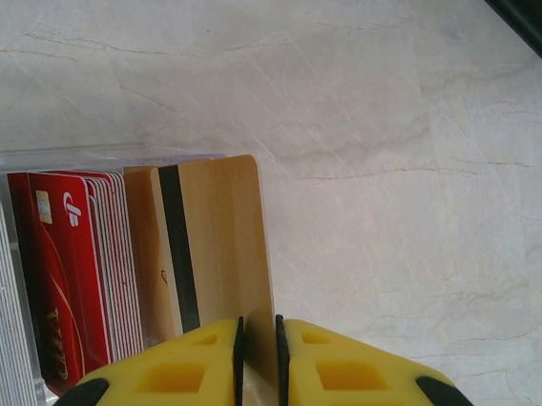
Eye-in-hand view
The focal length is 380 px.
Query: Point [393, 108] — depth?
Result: 8.0 inches from the camera.
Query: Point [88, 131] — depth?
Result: 6.2 inches from the camera.
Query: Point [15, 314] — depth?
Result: 4.3 inches from the camera.
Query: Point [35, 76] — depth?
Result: 5.8 inches from the camera.
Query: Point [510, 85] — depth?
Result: 8.9 inches from the camera.
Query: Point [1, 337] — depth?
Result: 4.3 inches from the camera.
